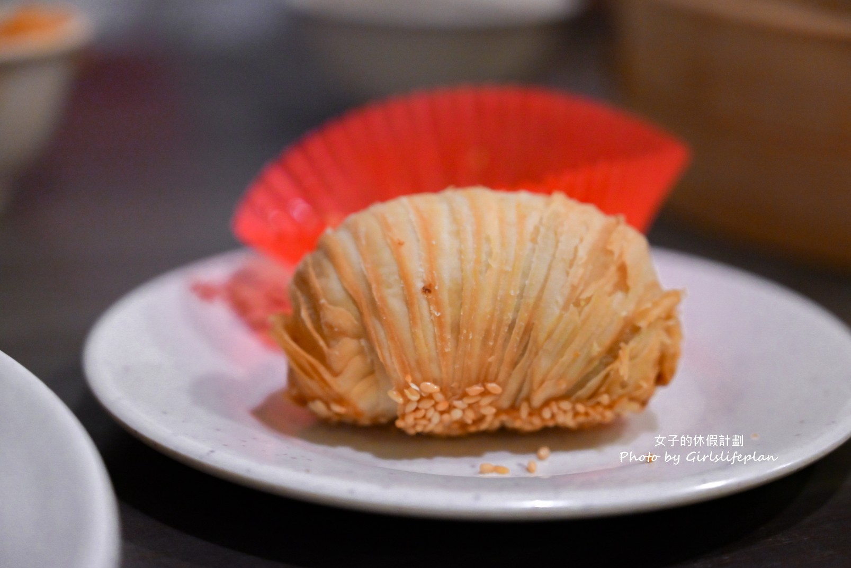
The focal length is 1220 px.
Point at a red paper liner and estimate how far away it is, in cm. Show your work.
Location: (458, 157)
Edge pixels: (250, 188), (682, 144)
Size in the image = √((682 − 250)² + (188 − 144)²) = 434 px
Real size ≈ 9.9 cm
Depth = focal length × real size ÷ size in the image = 1220 × 9.9 ÷ 434 = 27.8 cm
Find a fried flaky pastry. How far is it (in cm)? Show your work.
Location: (477, 317)
Edge pixels: (273, 324), (675, 310)
Size in the image = √((675 − 273)² + (324 − 310)²) = 402 px
Real size ≈ 6.6 cm
Depth = focal length × real size ÷ size in the image = 1220 × 6.6 ÷ 402 = 20.0 cm
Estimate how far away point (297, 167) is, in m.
0.272
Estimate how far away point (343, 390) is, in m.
0.198
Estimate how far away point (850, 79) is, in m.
0.262
